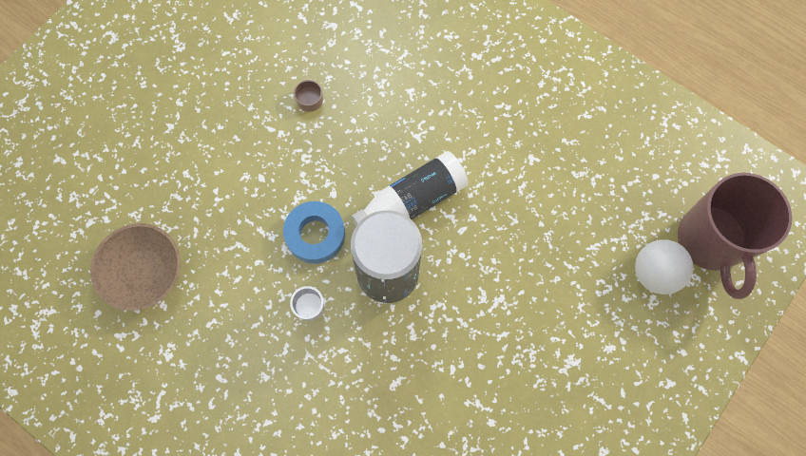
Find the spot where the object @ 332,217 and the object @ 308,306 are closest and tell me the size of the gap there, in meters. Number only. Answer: 0.030
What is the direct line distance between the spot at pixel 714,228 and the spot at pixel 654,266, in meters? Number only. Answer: 0.068
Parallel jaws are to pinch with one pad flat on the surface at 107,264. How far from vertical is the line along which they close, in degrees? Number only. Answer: 43
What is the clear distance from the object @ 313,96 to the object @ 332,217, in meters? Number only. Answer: 0.114
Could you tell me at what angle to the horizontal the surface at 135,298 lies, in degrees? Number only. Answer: 42
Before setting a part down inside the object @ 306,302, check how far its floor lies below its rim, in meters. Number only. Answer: 0.020
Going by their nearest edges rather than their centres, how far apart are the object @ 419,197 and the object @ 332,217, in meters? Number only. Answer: 0.010
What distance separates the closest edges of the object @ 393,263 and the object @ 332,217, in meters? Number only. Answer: 0.025
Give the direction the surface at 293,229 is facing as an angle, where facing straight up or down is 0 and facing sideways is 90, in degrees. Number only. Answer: 1
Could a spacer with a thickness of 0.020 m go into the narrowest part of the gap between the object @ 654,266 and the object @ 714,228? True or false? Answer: False.
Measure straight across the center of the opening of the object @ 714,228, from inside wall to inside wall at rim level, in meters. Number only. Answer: 0.076
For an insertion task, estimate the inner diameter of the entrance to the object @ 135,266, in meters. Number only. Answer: 0.086
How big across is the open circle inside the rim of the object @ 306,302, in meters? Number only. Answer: 0.030
